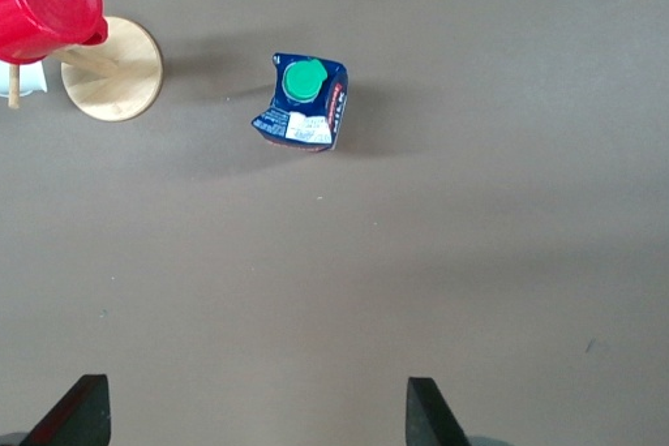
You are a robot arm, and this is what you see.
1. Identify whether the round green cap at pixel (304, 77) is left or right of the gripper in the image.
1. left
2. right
2. right
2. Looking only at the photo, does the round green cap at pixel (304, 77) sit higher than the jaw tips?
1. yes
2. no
1. yes
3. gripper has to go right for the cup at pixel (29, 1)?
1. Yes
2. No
2. No
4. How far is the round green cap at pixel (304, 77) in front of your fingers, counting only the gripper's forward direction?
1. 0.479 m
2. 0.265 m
2. 0.265 m
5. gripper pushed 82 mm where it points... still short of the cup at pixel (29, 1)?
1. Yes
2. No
1. Yes
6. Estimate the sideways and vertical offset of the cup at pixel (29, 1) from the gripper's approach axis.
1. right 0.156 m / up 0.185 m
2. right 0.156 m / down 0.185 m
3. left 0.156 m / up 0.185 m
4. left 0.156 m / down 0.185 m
3. left 0.156 m / up 0.185 m
